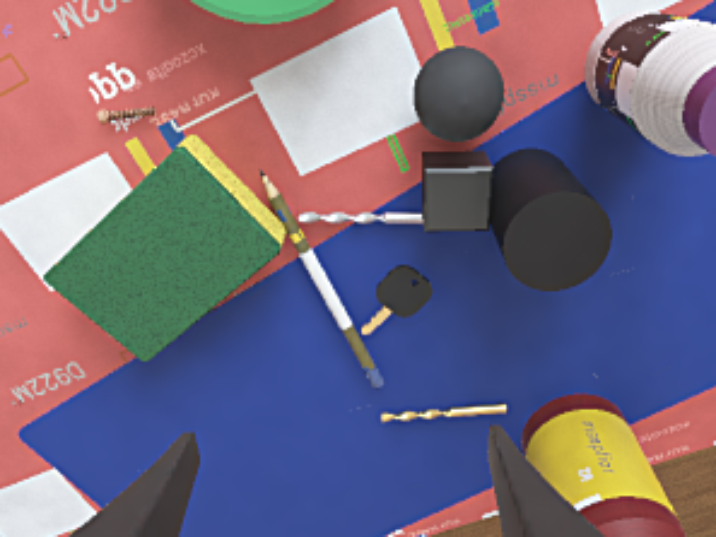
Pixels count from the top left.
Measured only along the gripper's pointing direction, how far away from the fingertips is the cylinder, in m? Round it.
About 0.14 m.
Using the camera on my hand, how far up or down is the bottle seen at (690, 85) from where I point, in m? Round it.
Up 0.05 m.
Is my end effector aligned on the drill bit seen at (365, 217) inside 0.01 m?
Nope.
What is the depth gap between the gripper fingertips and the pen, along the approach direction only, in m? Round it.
About 0.20 m.
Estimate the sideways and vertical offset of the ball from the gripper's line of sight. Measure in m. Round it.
Right 0.04 m, up 0.04 m.
